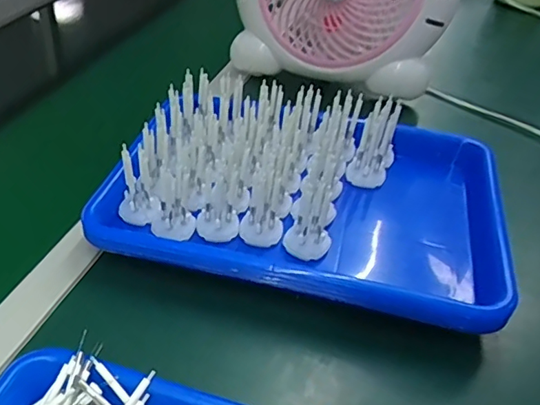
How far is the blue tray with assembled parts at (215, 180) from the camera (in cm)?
46.1
